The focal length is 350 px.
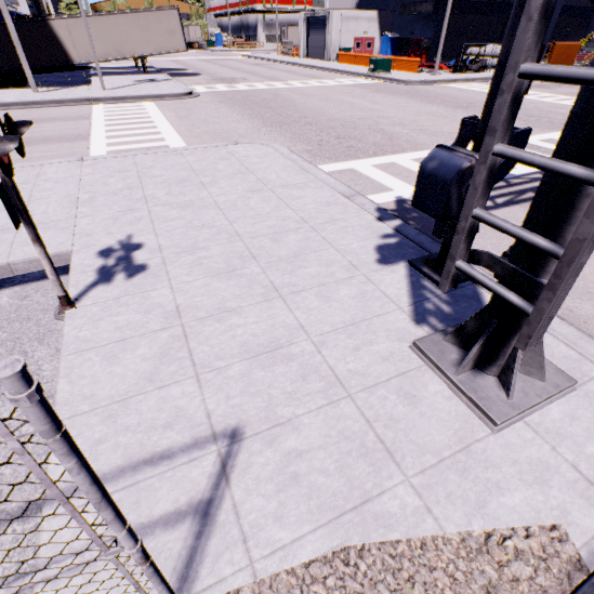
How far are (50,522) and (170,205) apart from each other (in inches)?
215

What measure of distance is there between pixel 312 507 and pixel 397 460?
0.77m

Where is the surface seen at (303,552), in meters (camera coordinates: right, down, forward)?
(0.04, 1.66, 2.35)

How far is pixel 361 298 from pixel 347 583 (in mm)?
2888

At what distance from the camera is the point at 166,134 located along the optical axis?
1220 cm

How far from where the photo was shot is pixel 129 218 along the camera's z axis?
621cm

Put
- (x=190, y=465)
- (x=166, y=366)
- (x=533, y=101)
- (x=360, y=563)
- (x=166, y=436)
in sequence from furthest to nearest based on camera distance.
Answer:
(x=533, y=101) > (x=166, y=366) > (x=166, y=436) > (x=190, y=465) > (x=360, y=563)

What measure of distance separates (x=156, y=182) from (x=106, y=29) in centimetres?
2512

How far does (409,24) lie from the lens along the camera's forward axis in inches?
1482

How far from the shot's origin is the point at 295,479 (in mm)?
2702

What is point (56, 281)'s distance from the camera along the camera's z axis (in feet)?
13.0

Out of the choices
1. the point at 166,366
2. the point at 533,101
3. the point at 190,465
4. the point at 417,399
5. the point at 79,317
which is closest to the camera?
the point at 190,465

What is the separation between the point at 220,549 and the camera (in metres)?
2.35

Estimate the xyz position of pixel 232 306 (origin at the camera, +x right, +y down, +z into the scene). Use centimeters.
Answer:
(-81, 11, 429)

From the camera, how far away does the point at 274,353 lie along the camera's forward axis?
3698 mm

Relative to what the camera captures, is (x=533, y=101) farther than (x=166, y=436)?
Yes

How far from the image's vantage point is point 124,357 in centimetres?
362

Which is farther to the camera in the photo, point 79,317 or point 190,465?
point 79,317

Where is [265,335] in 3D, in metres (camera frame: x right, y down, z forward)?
(-0.35, 0.43, 3.90)

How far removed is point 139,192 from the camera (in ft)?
23.6

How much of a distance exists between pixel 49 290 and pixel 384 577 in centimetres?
559

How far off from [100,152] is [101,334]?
905cm
